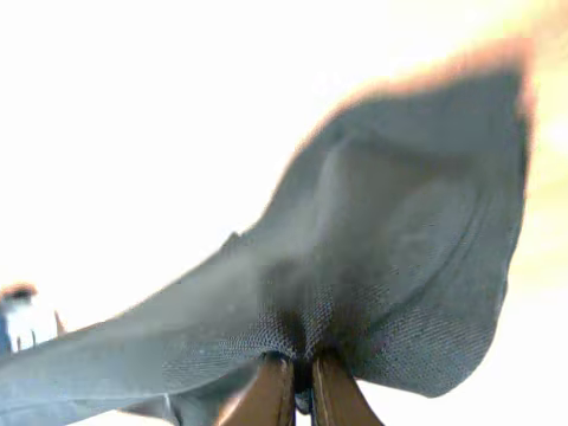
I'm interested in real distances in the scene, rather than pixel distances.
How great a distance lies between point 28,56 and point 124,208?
0.761 feet

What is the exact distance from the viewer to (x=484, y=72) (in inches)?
13.48

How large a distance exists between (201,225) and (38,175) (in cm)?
43.6

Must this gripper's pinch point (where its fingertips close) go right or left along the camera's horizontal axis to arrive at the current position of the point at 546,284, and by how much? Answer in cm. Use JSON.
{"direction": "right", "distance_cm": 20.4}

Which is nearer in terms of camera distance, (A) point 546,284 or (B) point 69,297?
(A) point 546,284

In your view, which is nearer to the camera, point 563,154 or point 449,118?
point 563,154

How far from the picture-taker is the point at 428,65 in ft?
1.227

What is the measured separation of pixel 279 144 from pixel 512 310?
298 millimetres

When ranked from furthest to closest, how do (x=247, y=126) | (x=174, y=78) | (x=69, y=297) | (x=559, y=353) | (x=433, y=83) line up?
1. (x=69, y=297)
2. (x=174, y=78)
3. (x=247, y=126)
4. (x=433, y=83)
5. (x=559, y=353)

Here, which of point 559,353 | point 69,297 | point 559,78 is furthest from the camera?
point 69,297

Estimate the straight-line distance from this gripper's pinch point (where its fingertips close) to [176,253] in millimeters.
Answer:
461

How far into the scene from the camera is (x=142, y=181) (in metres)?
0.595

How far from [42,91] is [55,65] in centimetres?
5.8

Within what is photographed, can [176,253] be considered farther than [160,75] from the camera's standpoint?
No

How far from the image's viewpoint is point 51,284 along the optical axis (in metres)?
0.690

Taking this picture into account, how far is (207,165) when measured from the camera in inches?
20.60

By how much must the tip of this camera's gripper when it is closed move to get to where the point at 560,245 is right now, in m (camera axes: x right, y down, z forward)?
(0.215, -0.008, 0.196)

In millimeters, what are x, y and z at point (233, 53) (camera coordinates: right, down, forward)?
(-68, -218, 530)

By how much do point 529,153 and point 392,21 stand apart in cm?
20.3

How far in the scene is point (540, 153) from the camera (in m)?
0.309

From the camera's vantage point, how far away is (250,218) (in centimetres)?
46.8

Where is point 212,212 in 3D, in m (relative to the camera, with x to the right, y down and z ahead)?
(-0.092, -0.001, 0.506)

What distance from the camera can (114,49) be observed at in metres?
0.509

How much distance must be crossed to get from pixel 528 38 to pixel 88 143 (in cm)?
66.9

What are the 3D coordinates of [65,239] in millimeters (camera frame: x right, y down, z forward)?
(-376, 46, 687)

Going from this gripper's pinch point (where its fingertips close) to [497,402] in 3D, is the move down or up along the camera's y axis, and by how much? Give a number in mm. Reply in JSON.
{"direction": "down", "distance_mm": 120}

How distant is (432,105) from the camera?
364mm
